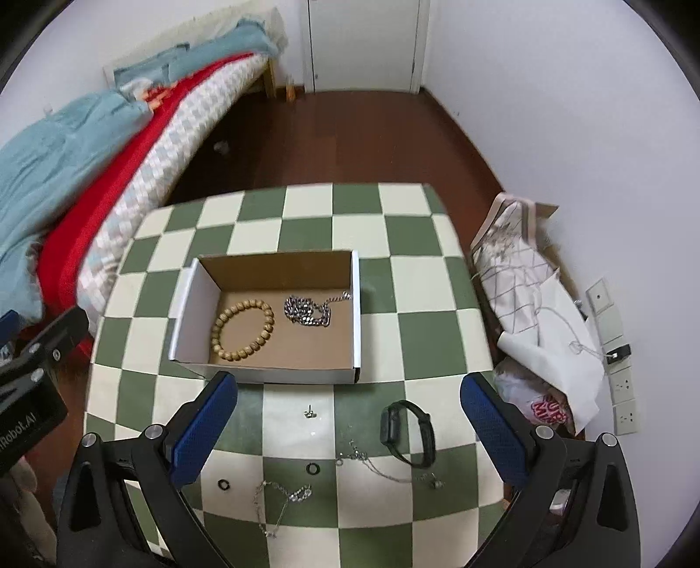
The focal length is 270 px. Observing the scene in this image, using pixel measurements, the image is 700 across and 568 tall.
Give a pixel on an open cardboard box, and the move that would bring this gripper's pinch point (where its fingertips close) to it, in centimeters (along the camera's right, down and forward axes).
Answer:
(355, 315), offset (0.5, -2.1, 10.3)

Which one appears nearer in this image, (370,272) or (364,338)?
(364,338)

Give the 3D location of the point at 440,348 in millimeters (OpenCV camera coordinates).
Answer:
(104, 59, 290)

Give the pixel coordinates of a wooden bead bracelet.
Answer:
(243, 329)

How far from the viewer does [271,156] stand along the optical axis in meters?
1.217

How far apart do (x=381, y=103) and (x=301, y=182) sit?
1.116 m

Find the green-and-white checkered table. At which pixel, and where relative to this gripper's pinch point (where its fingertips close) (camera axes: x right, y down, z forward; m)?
(420, 280), offset (0.090, -0.057, 0.203)

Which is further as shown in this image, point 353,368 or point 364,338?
point 364,338

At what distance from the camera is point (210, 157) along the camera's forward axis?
1246 millimetres

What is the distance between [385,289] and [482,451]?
0.225 metres

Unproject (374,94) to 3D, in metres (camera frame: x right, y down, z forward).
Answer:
(0.204, -1.600, 1.679)

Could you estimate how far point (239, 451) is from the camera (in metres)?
0.234

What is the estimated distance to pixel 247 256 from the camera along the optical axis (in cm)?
26.6

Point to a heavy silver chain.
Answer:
(312,309)

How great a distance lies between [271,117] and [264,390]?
183.7 centimetres

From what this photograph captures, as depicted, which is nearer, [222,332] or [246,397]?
[246,397]

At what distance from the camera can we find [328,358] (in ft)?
0.936

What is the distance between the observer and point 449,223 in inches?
15.02

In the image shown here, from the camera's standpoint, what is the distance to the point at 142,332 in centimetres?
29.4

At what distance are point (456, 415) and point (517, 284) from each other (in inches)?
19.92

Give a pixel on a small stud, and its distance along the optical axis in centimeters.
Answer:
[309,412], 25.6 centimeters

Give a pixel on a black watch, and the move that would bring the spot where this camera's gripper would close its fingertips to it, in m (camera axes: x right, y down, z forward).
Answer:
(409, 433), offset (0.061, 0.104, 0.118)

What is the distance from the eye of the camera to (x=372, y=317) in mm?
309
